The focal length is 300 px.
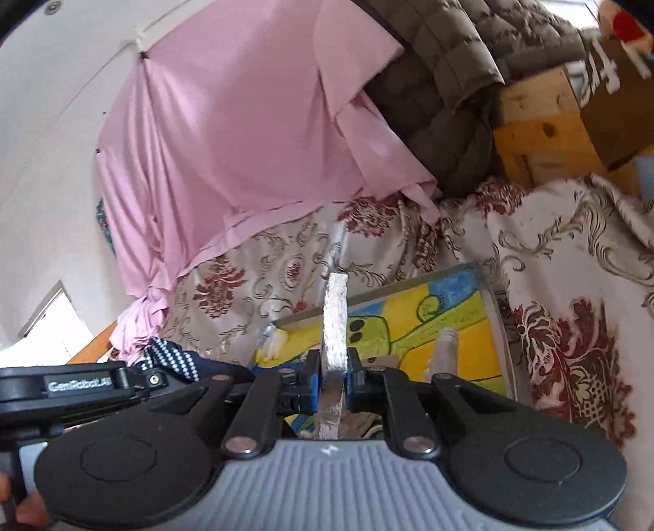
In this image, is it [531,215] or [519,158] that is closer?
[531,215]

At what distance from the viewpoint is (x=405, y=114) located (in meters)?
0.583

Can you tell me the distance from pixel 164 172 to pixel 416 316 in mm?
988

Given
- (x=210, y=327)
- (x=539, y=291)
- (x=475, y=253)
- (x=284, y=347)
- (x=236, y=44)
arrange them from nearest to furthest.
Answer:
1. (x=539, y=291)
2. (x=475, y=253)
3. (x=284, y=347)
4. (x=210, y=327)
5. (x=236, y=44)

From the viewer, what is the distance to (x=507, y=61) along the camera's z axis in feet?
1.234

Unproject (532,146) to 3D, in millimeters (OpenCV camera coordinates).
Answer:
(330, -227, 379)

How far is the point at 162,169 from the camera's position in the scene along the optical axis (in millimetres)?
908

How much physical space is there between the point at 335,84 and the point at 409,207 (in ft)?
1.193

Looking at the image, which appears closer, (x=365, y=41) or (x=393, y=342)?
(x=393, y=342)

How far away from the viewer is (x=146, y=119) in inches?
34.12

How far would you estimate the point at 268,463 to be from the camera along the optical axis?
5.2cm

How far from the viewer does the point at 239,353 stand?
511 millimetres

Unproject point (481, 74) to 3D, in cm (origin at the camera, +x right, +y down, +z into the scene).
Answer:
(23.5, -33.0, 34.8)

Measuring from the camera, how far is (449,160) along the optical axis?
545 mm

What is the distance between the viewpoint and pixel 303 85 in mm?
824

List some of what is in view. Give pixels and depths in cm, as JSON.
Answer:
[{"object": "painting", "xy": [408, 327], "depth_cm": 38.1}]

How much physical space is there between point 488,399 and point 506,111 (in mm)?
564

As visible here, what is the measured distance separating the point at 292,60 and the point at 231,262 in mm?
708
